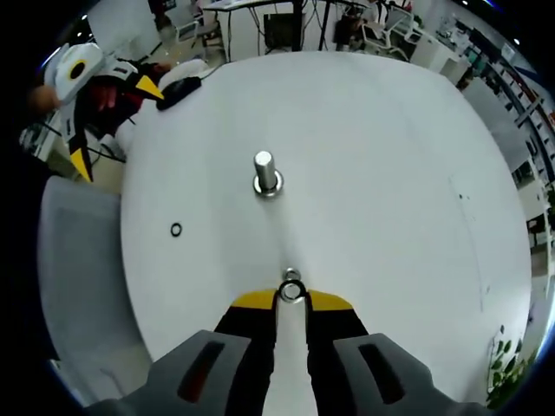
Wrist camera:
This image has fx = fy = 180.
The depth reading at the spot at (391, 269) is nineteen centimetres.
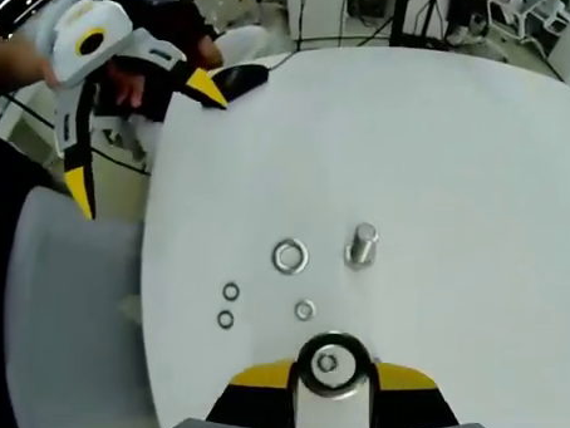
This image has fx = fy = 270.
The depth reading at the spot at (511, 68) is thirty-six centimetres.
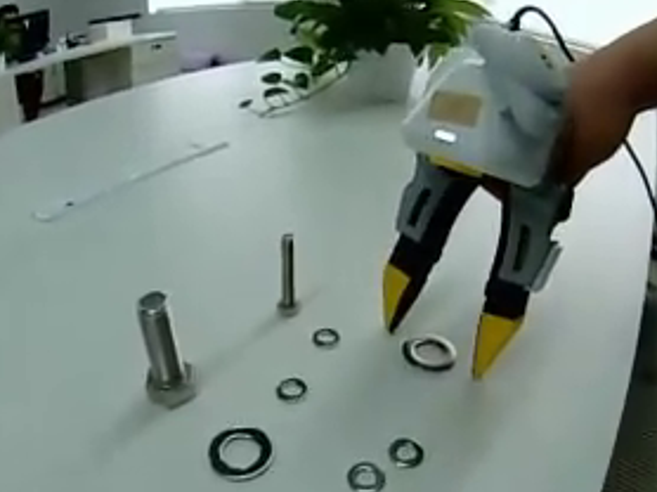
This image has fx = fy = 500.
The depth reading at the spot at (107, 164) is sixty-six centimetres.
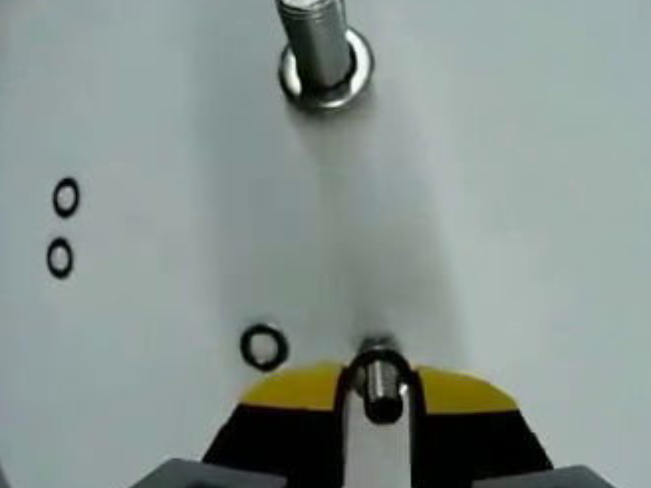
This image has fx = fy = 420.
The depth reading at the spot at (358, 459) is fifteen centimetres.
